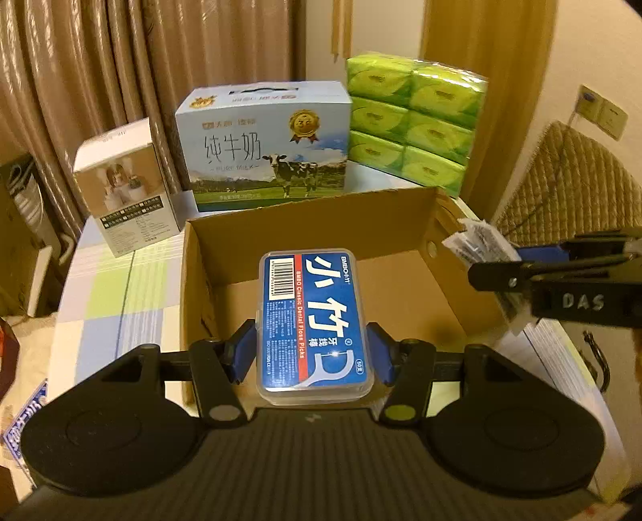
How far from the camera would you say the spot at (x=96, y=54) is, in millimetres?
about 767 millimetres

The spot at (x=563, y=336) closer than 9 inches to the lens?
nope

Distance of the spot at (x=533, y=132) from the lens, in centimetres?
about 70.7 centimetres

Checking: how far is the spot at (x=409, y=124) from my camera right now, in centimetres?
about 51.9 centimetres

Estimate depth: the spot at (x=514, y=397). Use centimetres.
about 5.6 centimetres

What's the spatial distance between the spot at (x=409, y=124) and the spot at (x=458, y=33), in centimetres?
about 27.0 centimetres

